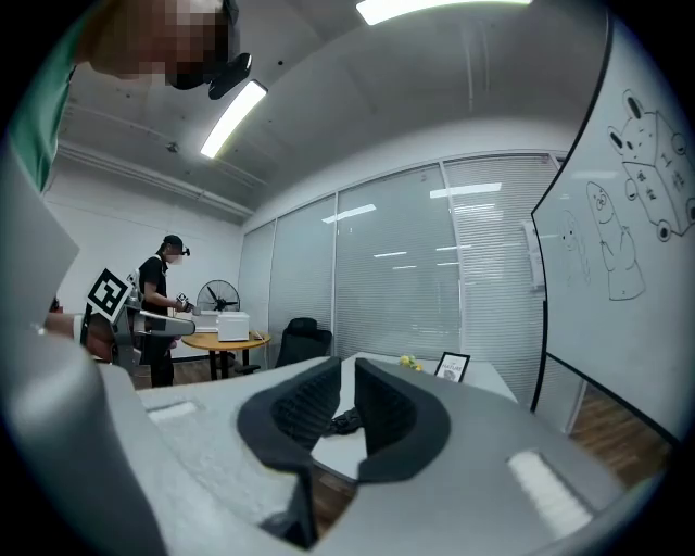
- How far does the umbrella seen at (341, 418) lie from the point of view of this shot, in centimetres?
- 43.0 centimetres
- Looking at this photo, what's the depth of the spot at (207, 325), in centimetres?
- 156.1 centimetres
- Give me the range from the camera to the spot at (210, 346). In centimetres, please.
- 113.8 centimetres
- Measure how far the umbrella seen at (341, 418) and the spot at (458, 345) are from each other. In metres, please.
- 0.981 metres
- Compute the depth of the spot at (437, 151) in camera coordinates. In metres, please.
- 1.231 metres
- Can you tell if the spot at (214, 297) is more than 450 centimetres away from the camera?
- no
